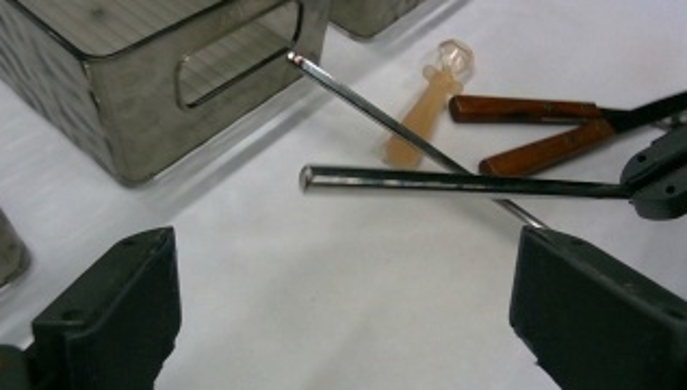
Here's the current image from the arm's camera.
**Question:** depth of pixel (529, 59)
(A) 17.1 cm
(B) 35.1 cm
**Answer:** B

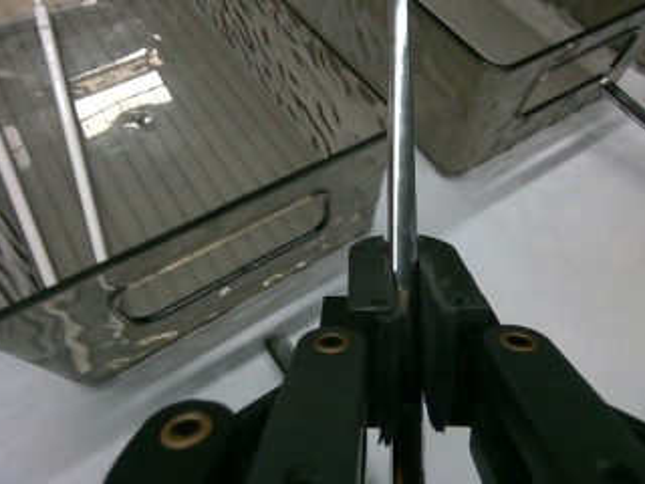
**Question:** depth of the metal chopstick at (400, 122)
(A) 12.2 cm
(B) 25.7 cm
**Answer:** A

